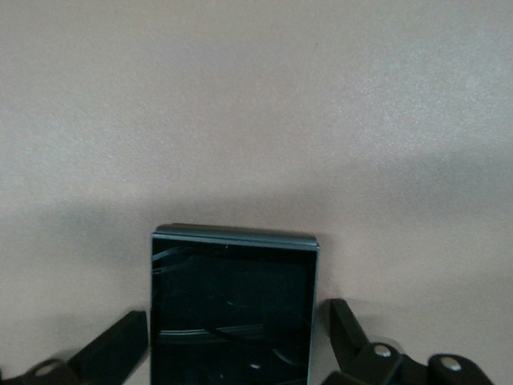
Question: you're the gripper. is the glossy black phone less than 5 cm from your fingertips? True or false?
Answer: True.

